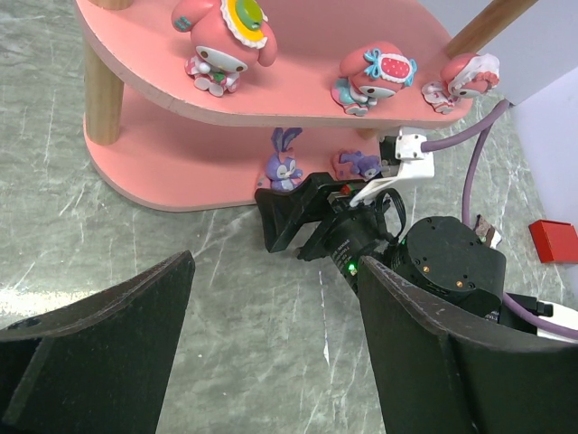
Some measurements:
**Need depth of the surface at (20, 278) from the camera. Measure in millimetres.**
About 307 mm

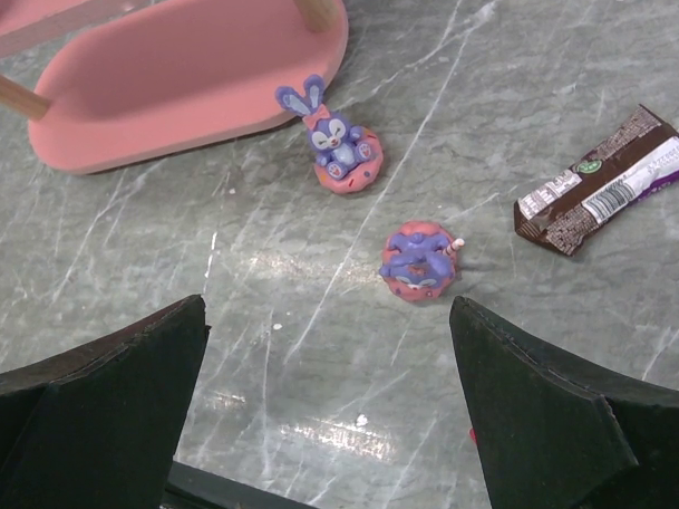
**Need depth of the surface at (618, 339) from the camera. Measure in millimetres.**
About 298 mm

